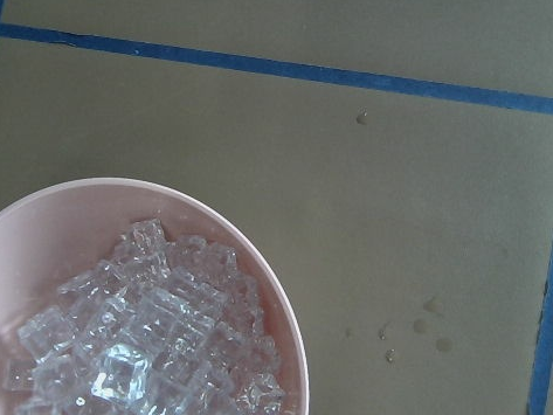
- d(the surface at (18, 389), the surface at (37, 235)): 0.097 meters
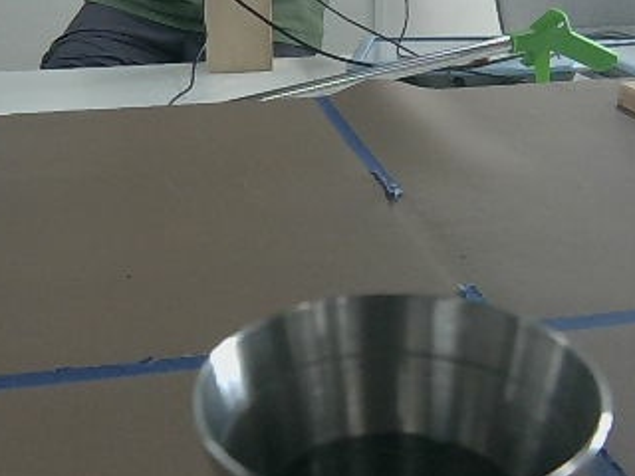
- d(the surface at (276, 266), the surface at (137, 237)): 0.082 meters
